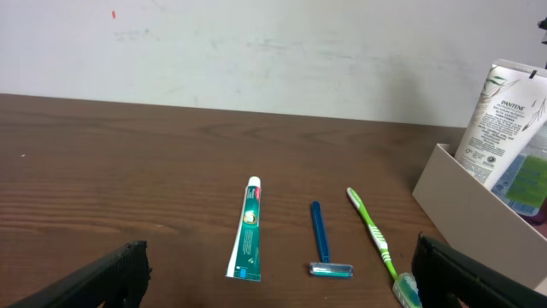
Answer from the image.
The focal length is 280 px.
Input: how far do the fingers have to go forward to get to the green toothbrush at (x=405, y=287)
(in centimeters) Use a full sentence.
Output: Ignoring sideways offset, the green toothbrush at (x=405, y=287) is ahead of the fingertips along the tool axis by 11 centimeters.
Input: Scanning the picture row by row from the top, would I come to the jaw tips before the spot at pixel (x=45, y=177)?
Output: No.
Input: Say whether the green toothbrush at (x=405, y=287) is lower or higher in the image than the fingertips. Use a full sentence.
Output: The green toothbrush at (x=405, y=287) is lower in the image.
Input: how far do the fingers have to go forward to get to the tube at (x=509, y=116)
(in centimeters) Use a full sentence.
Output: Ignoring sideways offset, the tube at (x=509, y=116) is ahead of the fingertips along the tool axis by 22 centimeters.
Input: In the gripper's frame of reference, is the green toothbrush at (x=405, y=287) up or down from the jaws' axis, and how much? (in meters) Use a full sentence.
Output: The gripper's vertical error to the green toothbrush at (x=405, y=287), expressed in its own frame, is 0.16 meters down.
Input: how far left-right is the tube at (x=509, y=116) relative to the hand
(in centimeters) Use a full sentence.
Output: The left/right displacement of the tube at (x=509, y=116) relative to the tool tip is 25 centimeters to the right.
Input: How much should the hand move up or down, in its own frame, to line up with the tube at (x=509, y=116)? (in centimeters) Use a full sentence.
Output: The TCP, moving up or down in the tool frame to center on the tube at (x=509, y=116), needs to go 2 centimeters down.
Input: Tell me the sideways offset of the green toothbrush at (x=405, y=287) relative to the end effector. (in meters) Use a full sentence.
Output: The side-to-side move that centers the gripper on the green toothbrush at (x=405, y=287) is 0.13 meters to the right.
